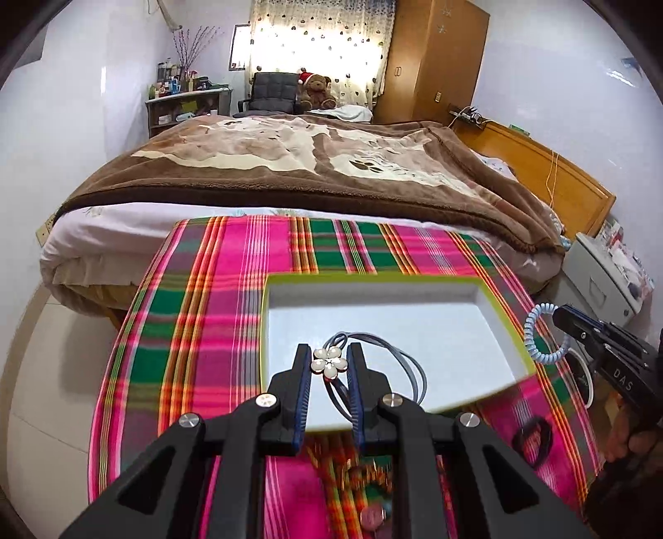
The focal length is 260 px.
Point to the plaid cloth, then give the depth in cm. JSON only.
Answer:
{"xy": [199, 332], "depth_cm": 22.2}

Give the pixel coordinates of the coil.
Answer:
(535, 332)

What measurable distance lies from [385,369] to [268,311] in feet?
0.414

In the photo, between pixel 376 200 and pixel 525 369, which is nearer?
pixel 525 369

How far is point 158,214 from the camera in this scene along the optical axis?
41.5cm

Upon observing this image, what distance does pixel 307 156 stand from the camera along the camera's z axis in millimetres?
814

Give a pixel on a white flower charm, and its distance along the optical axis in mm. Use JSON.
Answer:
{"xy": [330, 364], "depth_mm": 112}

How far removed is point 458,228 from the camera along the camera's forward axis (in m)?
0.559

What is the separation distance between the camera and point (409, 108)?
1556 millimetres

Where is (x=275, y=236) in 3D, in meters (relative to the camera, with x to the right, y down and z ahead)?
(-0.072, -0.068, 0.347)

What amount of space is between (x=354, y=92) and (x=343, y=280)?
2.565 metres

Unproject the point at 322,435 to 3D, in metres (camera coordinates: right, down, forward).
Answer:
(-0.004, 0.117, 0.174)

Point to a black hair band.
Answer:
(533, 440)

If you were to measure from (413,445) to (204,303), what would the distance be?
249 millimetres

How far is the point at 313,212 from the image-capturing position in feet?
1.653

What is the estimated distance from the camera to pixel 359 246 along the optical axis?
0.360 metres

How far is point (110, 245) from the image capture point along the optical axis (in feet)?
1.247

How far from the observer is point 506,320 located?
10.04 inches

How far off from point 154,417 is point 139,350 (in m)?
0.070

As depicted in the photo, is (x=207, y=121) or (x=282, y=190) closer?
(x=282, y=190)

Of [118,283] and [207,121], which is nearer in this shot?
[118,283]
